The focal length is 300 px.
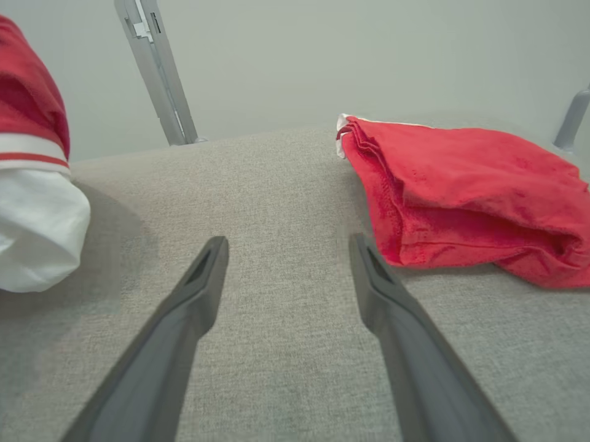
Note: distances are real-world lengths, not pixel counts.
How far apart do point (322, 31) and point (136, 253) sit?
58.6 cm

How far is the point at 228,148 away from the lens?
37.7cm

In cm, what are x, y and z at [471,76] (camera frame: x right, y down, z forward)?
(39.7, -32.6, 69.3)

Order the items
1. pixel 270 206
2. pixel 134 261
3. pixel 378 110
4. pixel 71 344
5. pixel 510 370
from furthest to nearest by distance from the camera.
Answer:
pixel 378 110 → pixel 270 206 → pixel 134 261 → pixel 71 344 → pixel 510 370

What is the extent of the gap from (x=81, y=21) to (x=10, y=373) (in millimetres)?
652

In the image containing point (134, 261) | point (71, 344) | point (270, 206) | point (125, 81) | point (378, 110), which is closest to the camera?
point (71, 344)

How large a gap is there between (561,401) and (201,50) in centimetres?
70.8

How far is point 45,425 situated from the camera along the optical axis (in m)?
0.143

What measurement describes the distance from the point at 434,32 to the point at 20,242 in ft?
2.500

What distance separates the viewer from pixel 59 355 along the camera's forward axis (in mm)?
169

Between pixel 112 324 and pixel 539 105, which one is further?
pixel 539 105

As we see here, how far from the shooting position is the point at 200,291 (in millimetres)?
80

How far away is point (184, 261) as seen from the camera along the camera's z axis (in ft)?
0.713

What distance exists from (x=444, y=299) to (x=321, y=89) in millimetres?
600

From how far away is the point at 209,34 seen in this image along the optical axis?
59.0cm

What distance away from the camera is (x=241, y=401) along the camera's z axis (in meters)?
0.149

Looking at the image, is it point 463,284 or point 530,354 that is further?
point 463,284

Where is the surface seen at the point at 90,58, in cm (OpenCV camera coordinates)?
(-41.6, -33.3, 57.9)

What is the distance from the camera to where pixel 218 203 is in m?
0.269

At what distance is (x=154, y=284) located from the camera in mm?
203

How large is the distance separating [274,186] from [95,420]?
0.244m

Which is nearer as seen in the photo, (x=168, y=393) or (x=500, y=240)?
(x=168, y=393)

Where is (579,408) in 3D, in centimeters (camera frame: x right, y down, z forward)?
(13.1, 8.6, 13.9)
